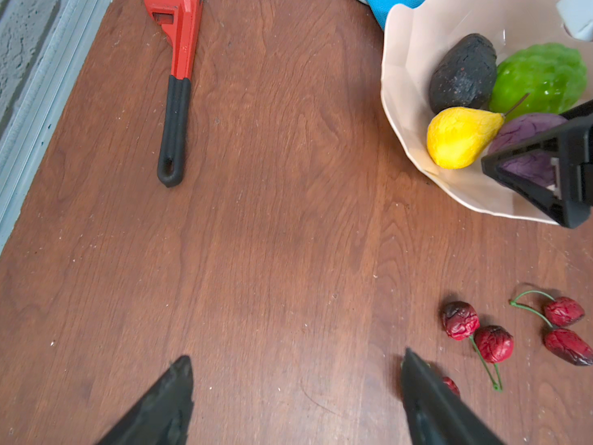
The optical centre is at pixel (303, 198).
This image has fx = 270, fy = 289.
how far away is the dark avocado from the gripper's fingertips in x, y and z? use millimeters and camera axes x right, y down, z forward, measuring from the fingertips.
[161, -174, 167]

Relative to the camera, what is the 3D location of the yellow pear? Give three values in millimeters along the axes x right, y down, z forward.
[151, -69, 250]

